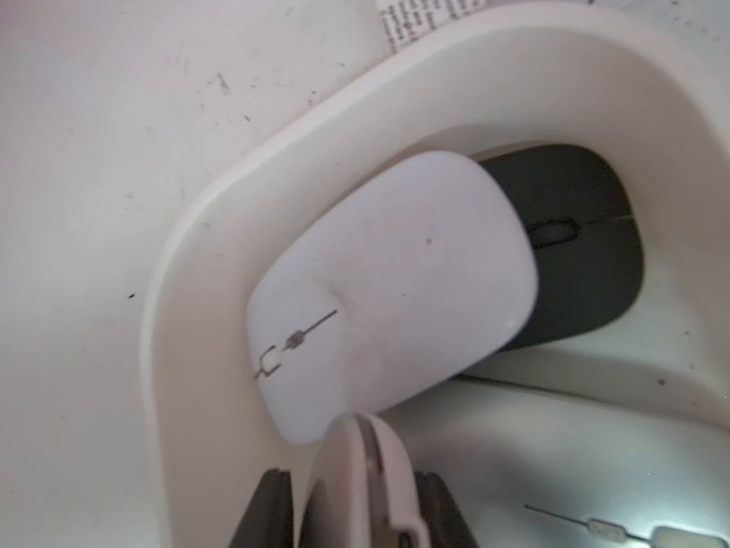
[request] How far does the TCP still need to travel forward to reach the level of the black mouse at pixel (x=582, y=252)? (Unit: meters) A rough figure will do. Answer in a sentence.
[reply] Along where the gripper points, the separation between its tips and the black mouse at pixel (x=582, y=252) is 0.05 meters.
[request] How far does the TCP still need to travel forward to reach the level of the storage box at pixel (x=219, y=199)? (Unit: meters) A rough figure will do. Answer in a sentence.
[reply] Along where the gripper points, the separation between its tips and the storage box at pixel (x=219, y=199) is 0.07 meters.
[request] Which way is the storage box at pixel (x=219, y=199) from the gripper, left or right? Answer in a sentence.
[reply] With respect to the fingers, the storage box at pixel (x=219, y=199) is located on the left.
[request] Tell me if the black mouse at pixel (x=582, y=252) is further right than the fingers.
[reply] yep
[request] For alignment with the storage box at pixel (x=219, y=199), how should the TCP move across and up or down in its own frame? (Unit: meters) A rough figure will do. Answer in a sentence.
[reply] The in-plane displacement from the gripper axis to the storage box at pixel (x=219, y=199) amounts to 0.05 meters to the left and 0.04 meters up.
